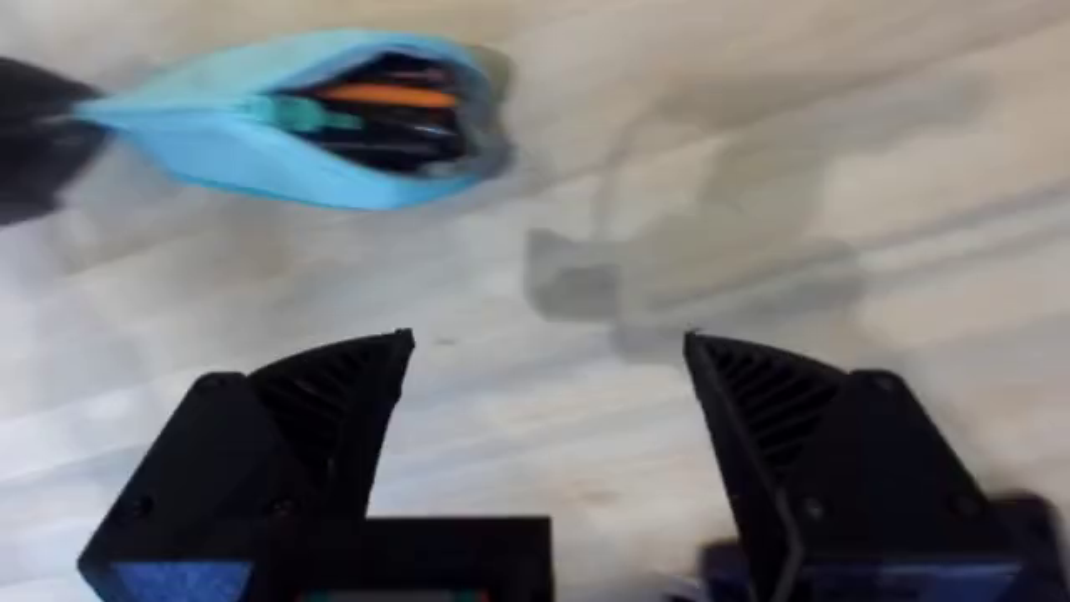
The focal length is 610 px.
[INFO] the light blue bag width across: 90 mm
